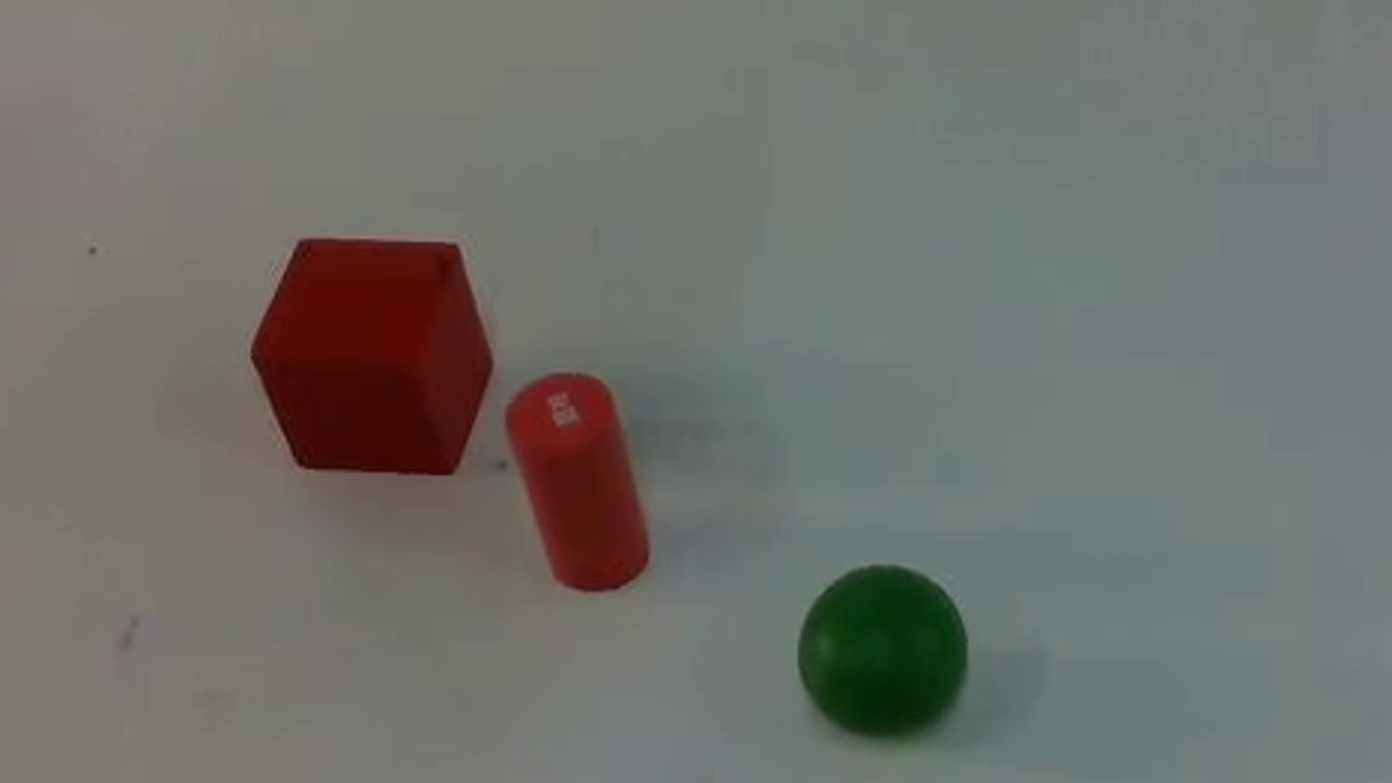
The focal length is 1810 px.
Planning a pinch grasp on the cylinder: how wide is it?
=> 2.8 cm
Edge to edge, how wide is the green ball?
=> 4.3 cm
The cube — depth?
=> 50.8 cm
